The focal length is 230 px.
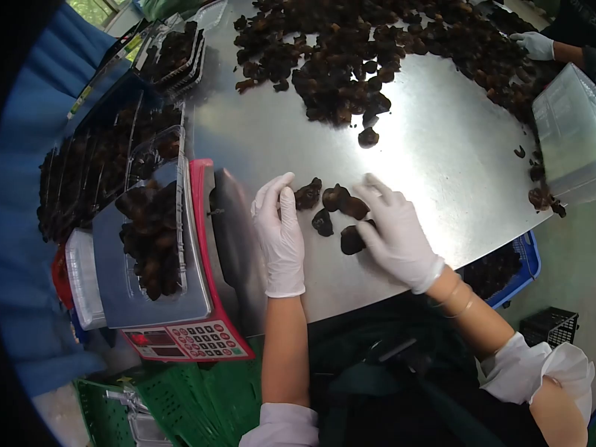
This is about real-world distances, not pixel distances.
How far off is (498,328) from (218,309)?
384 millimetres

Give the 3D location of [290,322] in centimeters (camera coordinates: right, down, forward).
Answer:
(-1.4, 13.0, 28.2)

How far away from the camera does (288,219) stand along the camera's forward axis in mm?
281

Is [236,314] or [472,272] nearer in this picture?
[236,314]

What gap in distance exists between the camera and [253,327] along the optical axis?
0.356 metres

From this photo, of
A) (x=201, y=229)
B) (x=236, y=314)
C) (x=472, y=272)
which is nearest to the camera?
(x=201, y=229)

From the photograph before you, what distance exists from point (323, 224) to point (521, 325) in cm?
146.3

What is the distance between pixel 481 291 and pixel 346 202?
0.912 m

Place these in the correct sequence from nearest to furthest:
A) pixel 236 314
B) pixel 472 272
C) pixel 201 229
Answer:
pixel 201 229 → pixel 236 314 → pixel 472 272

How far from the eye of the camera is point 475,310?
21.3 cm

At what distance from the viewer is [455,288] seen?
8.84 inches

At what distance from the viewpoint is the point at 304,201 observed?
12.77 inches

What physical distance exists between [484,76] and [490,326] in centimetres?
48.9

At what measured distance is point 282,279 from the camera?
28.6 cm

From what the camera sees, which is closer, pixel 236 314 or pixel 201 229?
pixel 201 229

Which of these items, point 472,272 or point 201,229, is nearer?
point 201,229

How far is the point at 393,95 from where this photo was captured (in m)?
0.333

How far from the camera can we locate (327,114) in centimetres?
33.8

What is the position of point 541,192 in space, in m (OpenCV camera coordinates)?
(0.444, -0.062, 0.236)

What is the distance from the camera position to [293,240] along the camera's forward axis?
0.921 ft

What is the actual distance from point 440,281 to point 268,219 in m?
0.226

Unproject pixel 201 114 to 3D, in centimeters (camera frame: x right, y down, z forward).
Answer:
(-38.6, -41.2, 75.4)

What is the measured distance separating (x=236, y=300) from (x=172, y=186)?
188 millimetres
